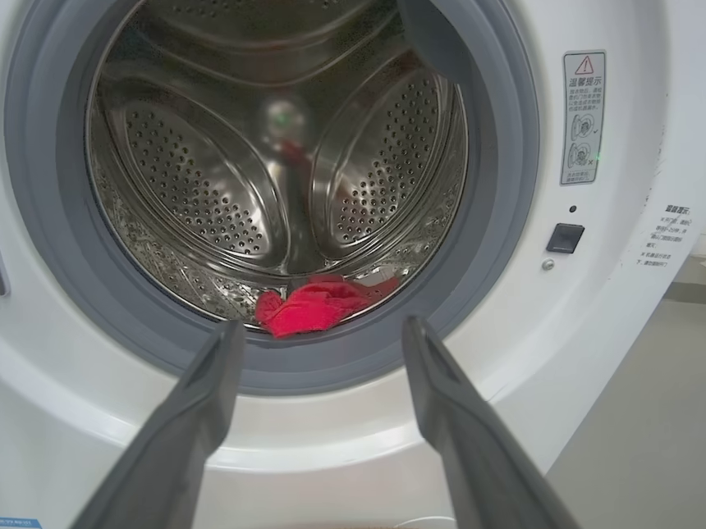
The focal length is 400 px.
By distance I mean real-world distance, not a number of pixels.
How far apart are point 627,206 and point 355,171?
0.39 metres

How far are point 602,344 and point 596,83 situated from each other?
20.4 cm

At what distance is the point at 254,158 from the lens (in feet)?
1.96

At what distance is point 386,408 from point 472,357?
0.296 feet

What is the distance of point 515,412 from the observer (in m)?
0.36

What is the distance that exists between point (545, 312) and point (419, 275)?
0.346 feet

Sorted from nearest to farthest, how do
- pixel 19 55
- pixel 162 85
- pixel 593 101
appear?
pixel 19 55 → pixel 593 101 → pixel 162 85

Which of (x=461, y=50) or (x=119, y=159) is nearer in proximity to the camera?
(x=461, y=50)

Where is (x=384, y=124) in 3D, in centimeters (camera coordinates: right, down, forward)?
(4.4, -19.5, 57.7)

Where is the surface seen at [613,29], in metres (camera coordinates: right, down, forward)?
(0.148, -0.134, 0.240)

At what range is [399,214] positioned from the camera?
650mm

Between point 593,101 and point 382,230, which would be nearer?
point 593,101

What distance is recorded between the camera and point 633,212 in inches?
11.26

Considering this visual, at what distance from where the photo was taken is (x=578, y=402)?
368 mm

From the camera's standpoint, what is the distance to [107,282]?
274 millimetres

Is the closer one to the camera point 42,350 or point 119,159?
point 42,350

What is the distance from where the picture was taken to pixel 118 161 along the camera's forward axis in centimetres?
56.4

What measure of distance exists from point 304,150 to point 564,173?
15.63 inches

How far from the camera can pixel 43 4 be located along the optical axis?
0.19 m

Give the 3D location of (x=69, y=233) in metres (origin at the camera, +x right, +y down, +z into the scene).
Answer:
(-0.182, -0.021, 0.243)

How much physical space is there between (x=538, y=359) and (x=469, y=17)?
0.26 m

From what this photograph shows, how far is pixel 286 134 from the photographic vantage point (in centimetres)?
58.9

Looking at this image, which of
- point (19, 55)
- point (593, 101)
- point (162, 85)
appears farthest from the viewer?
point (162, 85)
